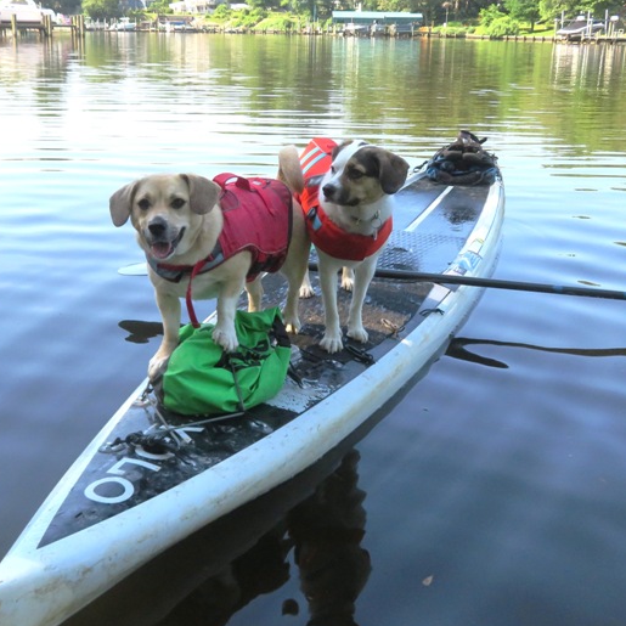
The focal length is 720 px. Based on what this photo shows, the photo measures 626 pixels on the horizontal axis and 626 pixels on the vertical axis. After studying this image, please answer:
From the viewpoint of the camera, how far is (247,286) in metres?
5.24

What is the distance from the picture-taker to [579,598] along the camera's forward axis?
363cm

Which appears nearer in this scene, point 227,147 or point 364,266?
point 364,266

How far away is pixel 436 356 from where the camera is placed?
6125 mm

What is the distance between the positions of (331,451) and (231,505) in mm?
978

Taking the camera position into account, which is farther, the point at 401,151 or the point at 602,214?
the point at 401,151

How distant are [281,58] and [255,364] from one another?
145 feet

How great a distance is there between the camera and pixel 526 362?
6.11 m

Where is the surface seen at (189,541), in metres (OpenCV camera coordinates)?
(-0.66, 1.21, 3.84)

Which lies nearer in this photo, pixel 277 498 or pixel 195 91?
pixel 277 498

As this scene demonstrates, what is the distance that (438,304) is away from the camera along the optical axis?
6.36m

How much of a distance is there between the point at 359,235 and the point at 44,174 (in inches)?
319

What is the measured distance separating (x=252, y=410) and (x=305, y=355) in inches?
32.9

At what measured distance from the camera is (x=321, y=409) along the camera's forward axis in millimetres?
4570

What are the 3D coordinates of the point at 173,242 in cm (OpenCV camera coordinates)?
(-78, -39, 398)

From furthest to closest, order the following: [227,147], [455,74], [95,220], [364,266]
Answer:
[455,74] → [227,147] → [95,220] → [364,266]

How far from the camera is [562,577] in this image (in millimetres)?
3762

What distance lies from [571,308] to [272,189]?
3708mm

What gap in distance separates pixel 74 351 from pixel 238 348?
1.97m

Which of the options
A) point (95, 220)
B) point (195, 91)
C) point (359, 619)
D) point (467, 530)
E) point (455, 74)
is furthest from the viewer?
point (455, 74)

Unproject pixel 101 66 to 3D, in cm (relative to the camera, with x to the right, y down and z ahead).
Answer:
(-1088, -1271, 3614)

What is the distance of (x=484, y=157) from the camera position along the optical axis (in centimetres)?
1030

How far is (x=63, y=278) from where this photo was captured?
7196 millimetres
